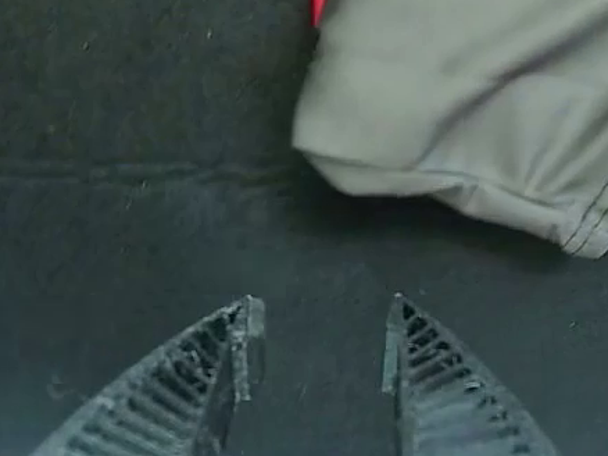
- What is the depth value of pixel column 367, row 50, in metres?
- That's 0.240 metres.
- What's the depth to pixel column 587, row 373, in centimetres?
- Estimated at 29.9 centimetres.
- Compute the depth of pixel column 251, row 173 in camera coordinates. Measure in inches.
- Looks like 11.1 inches.
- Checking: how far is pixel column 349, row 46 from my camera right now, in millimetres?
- Close to 241 millimetres.
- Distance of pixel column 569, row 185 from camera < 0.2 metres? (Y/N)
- N
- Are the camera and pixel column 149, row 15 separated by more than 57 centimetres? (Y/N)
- N
